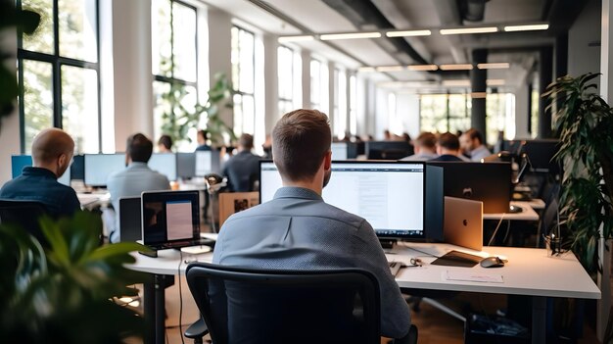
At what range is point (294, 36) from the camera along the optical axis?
10.1 metres

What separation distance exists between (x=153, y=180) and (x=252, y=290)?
3.08 metres

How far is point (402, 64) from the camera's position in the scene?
17.6 m

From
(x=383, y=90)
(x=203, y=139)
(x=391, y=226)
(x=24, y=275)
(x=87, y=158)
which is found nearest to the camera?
(x=24, y=275)

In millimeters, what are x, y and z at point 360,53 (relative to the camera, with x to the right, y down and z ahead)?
(1452, -3166, 16141)

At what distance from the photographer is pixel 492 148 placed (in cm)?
1412

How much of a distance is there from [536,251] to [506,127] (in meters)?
23.3

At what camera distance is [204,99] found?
33.1 feet

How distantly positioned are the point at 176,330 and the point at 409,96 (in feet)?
77.7

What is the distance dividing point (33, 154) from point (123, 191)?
4.42 ft

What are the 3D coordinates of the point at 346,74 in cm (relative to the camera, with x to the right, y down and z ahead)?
(130, -319, 1988)

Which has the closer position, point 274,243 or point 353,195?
point 274,243

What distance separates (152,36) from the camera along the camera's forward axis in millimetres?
8461

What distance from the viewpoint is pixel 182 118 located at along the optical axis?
9.23 metres

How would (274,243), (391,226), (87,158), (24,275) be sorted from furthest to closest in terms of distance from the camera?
(87,158) > (391,226) > (274,243) > (24,275)

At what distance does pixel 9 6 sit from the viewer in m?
0.50

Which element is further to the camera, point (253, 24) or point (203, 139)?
point (253, 24)

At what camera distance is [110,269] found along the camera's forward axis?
563 mm

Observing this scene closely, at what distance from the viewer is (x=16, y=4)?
52 cm

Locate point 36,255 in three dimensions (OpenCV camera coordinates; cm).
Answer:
(-27, 8, 61)

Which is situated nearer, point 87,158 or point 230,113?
point 87,158

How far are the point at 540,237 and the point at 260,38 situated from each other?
33.0 ft

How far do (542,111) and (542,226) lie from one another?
35.2ft
